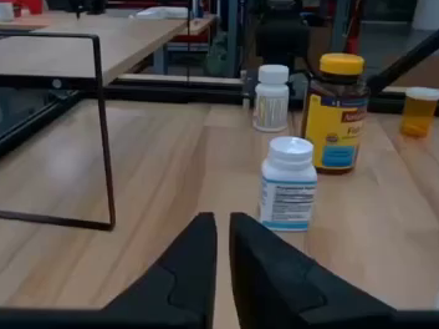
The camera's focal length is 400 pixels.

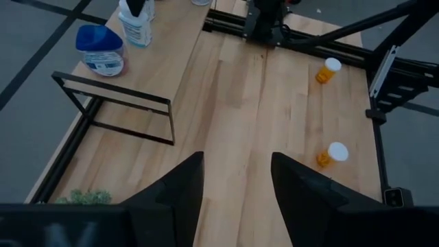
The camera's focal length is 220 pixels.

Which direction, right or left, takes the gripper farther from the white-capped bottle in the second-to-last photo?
left
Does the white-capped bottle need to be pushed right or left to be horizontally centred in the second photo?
right
